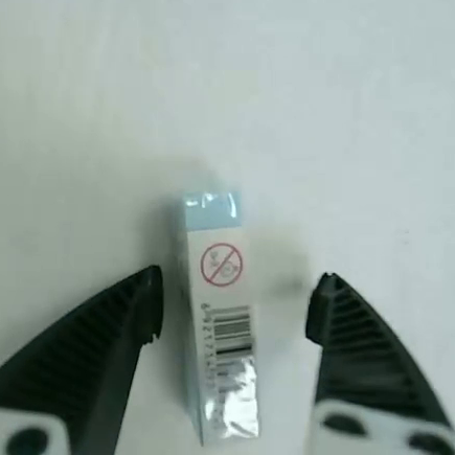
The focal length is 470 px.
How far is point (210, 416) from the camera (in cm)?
13.1
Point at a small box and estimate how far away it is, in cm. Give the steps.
Location: (214, 266)
Edges: (188, 319), (253, 315)
Apparent span = √((253 − 188)² + (319 − 315)²) = 65 px
Actual span ≈ 1.8 cm
Depth = focal length × actual span ÷ apparent span = 470 × 1.8 ÷ 65 = 13.0 cm
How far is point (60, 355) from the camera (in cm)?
9.7
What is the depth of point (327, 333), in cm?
10.2
